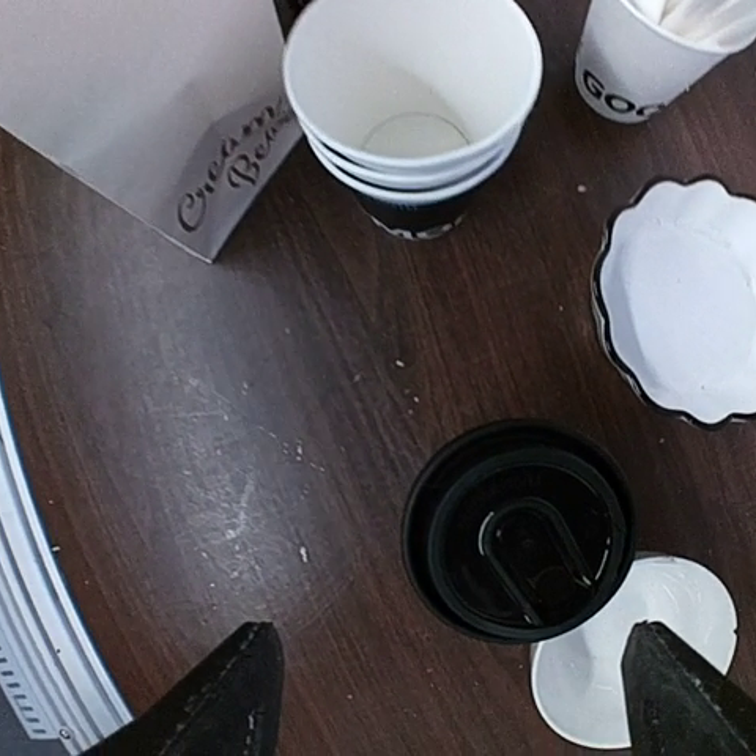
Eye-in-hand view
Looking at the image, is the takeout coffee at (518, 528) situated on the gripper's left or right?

Going by the photo, right.

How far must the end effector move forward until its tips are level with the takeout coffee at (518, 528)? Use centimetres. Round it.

Close to 8 cm.

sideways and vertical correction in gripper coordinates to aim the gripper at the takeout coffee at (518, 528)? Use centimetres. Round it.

Shift 2 cm to the right and 3 cm down.

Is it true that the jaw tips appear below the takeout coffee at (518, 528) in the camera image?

Yes.

